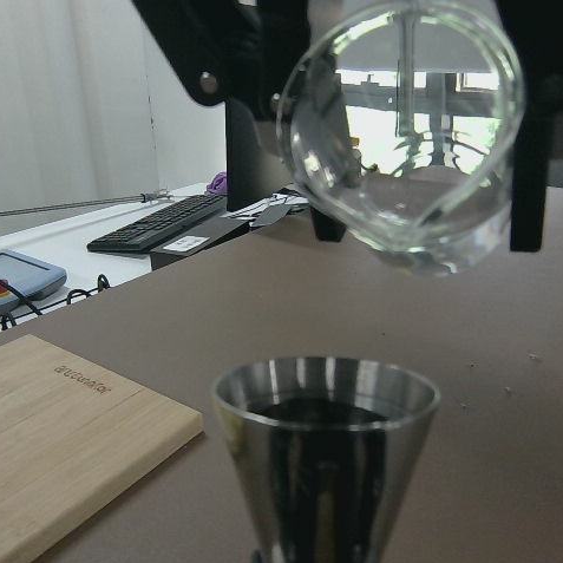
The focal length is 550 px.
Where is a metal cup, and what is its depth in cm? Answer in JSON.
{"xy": [323, 455], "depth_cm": 10.3}
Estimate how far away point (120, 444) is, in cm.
39.3
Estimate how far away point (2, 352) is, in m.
0.524
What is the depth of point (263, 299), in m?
0.663
